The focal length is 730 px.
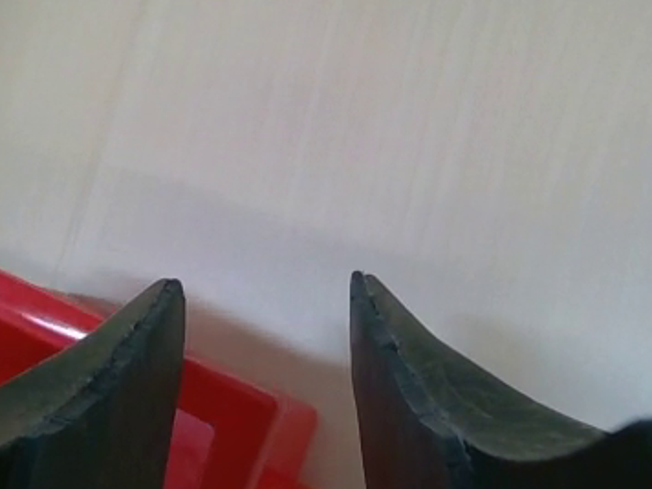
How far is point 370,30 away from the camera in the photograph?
0.228m

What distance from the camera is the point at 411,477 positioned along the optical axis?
0.240ft

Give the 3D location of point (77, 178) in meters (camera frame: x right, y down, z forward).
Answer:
(-0.086, -0.023, 0.246)

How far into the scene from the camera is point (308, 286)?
218 millimetres

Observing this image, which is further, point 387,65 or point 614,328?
point 387,65

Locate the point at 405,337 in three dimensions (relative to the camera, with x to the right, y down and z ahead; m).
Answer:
(0.012, 0.014, 0.108)

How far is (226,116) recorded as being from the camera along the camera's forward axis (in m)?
0.236

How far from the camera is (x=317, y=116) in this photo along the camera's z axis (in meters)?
0.228

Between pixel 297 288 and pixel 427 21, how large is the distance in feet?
0.303

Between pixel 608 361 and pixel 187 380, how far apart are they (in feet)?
0.366

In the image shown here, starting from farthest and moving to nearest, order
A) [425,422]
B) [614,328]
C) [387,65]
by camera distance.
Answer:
[387,65], [614,328], [425,422]

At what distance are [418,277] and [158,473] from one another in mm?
112

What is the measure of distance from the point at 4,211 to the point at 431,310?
154mm

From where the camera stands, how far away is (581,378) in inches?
7.67

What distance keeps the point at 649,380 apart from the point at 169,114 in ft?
0.541

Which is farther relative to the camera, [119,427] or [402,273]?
[402,273]

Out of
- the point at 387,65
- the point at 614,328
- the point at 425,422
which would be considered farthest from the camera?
the point at 387,65

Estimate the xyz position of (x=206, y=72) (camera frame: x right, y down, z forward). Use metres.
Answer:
(-0.041, -0.058, 0.241)

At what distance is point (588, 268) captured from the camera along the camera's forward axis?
0.199 m

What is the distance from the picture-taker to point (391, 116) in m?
0.221

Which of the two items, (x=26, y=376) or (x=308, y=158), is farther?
(x=308, y=158)

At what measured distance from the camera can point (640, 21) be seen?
207 mm

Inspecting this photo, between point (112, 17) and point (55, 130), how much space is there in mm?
46
